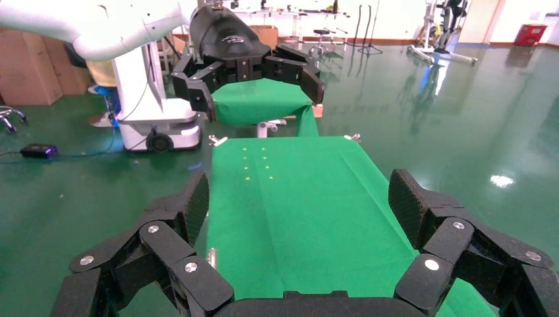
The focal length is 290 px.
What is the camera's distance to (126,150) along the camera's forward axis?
1937 millimetres

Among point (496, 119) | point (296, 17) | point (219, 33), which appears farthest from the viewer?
point (296, 17)

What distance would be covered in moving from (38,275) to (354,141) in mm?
1373

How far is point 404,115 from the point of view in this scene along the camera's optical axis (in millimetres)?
2583

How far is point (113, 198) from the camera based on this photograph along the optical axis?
1545 millimetres

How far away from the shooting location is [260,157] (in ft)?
3.300

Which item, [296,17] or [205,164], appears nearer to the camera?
[205,164]

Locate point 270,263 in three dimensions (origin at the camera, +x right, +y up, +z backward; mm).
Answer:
(-24, -227, -642)

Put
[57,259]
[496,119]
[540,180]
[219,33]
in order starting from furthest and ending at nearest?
[496,119] > [540,180] > [57,259] > [219,33]

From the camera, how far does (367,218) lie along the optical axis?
0.765 meters

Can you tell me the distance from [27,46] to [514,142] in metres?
3.912

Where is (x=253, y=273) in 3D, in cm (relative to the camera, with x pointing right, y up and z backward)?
(-6.0, -24.2, -62.0)

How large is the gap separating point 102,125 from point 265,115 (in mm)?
1542

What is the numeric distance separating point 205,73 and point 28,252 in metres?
1.508

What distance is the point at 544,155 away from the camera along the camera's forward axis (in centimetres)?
204.2

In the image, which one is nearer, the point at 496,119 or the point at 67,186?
the point at 67,186

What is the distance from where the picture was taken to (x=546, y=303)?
75 mm

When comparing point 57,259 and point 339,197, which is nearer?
point 339,197

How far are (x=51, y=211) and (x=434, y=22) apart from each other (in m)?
4.853

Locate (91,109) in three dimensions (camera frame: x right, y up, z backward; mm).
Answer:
(-1674, 463, -2519)

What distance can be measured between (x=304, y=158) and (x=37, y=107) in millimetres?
2792

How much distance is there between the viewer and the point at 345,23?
4.185 m

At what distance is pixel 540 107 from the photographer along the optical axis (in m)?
2.706
